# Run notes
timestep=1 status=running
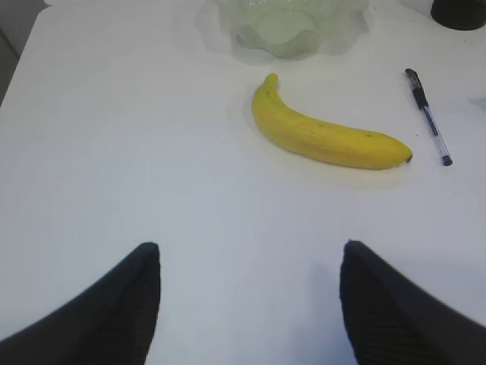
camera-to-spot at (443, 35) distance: 534 millimeters
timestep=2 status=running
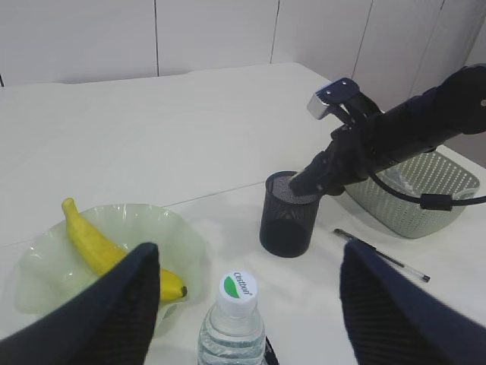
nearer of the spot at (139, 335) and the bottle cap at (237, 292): the spot at (139, 335)
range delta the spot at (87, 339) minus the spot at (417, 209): -502 millimeters
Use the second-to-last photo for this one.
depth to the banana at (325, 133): 389 millimeters
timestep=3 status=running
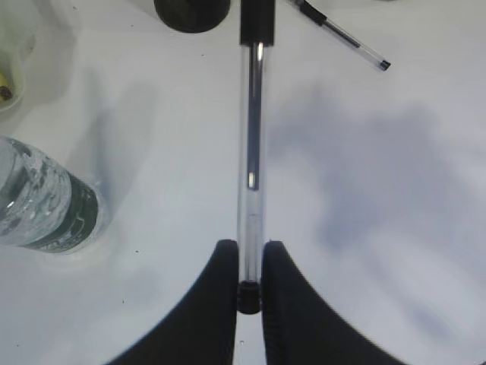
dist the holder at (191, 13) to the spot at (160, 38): 43 millimeters
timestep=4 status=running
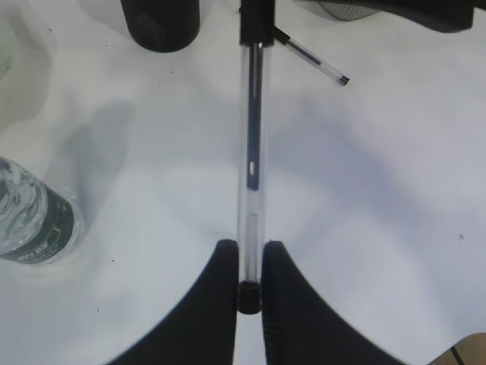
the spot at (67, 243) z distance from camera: 304 millimeters
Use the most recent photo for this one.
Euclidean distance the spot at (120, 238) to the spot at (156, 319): 77 millimeters
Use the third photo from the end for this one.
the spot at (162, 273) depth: 455 millimeters
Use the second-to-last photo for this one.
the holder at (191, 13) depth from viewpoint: 366 millimeters
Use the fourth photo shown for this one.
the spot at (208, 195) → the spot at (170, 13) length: 179 millimeters
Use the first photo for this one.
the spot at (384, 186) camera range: 393 millimeters
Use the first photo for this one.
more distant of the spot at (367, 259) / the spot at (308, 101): the spot at (308, 101)
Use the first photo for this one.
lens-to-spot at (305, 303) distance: 328 millimeters
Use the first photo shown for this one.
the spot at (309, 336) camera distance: 313 millimeters
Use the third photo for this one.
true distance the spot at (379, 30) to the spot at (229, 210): 253 millimeters
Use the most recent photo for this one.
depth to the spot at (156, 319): 316 millimeters
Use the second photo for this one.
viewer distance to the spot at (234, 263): 543 millimeters
